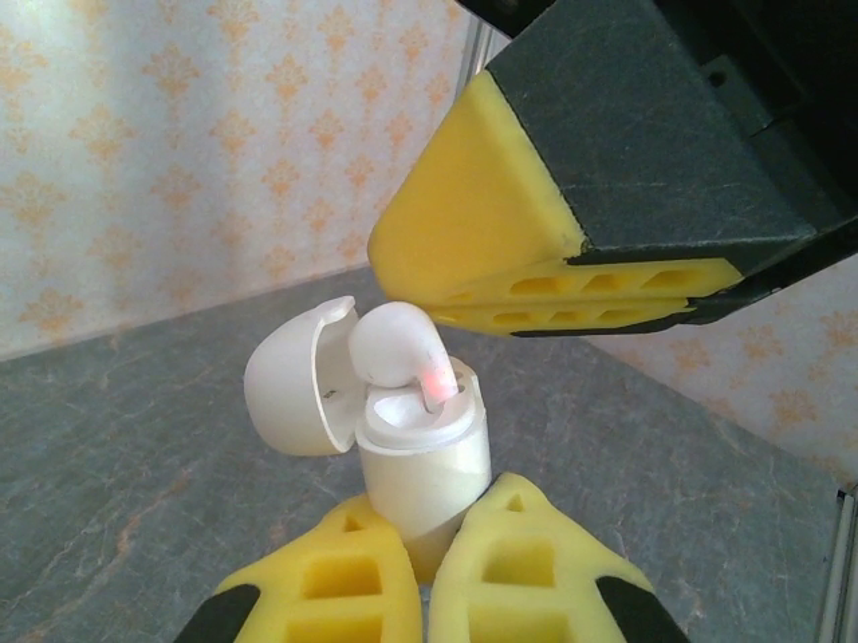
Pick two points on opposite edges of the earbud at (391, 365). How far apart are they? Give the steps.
Actual size ~ 1.3 cm
Endpoints: (361, 379), (441, 343)
Size in pixels = sqrt((441 - 361)**2 + (379 - 343)**2) = 88 px
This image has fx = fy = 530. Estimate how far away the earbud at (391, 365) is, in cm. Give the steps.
Distance = focal length * actual size / size in pixels = 530 * 1.3 / 88 = 7.8 cm
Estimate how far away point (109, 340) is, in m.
0.60
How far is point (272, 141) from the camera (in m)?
0.67
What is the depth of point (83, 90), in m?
0.49
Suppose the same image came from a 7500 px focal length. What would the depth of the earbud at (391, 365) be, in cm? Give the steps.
Distance = focal length * actual size / size in pixels = 7500 * 1.3 / 88 = 110.8 cm
